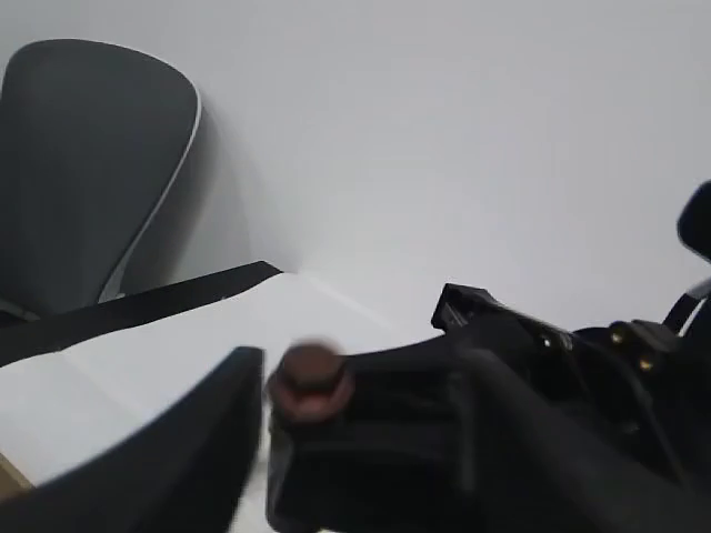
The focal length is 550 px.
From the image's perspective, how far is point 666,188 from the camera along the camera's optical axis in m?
0.59

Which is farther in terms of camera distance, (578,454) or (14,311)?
(14,311)

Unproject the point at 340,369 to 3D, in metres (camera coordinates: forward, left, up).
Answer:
(0.116, 0.003, -0.027)

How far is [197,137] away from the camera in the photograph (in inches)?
37.27

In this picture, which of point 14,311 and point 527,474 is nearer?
point 527,474

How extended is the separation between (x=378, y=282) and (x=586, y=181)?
31.5cm

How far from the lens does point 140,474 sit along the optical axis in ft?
0.23

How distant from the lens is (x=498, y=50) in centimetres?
65.2

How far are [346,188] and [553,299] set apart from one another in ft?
1.06

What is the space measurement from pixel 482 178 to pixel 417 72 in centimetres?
16.2

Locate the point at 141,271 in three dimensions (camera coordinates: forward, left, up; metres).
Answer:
(1.093, 0.426, -0.057)

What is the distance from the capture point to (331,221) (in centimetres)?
82.8

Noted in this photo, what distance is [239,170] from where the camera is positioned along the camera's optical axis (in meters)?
0.91

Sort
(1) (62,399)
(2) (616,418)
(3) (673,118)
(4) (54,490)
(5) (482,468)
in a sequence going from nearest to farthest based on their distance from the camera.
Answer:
1. (4) (54,490)
2. (5) (482,468)
3. (2) (616,418)
4. (1) (62,399)
5. (3) (673,118)

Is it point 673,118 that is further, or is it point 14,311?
point 14,311

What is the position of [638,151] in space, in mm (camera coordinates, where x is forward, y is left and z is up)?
(595, -303, 98)

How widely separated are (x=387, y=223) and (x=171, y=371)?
0.35 meters

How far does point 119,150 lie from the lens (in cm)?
89.6

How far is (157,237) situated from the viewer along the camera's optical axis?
105.4 cm

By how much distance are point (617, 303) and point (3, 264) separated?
1042 mm

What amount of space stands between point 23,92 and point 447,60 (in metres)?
0.80

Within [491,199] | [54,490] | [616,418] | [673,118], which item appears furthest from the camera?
[491,199]

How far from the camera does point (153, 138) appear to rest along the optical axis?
0.87 metres
